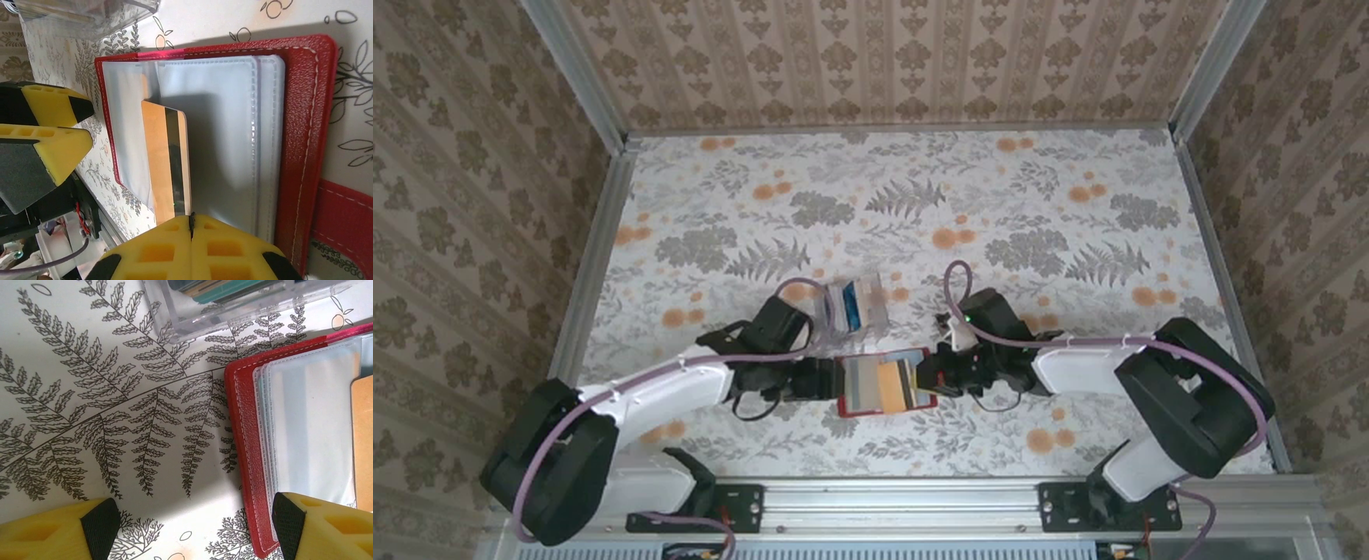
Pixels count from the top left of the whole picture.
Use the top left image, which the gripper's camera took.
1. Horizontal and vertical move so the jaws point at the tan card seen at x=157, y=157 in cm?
1.6 left, then 1.7 up
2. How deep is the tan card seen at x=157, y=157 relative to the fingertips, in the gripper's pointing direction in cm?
2.6
